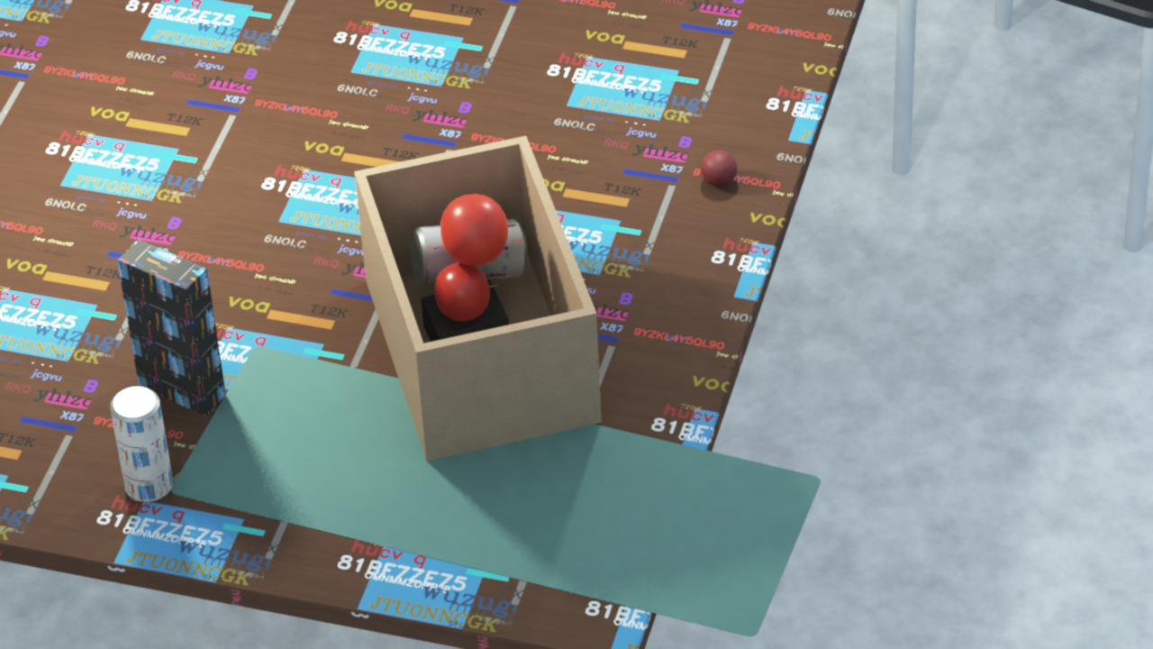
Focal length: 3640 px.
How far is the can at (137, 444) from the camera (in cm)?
385.8
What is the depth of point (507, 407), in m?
3.981
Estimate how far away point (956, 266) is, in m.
5.405
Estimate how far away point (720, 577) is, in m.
3.868
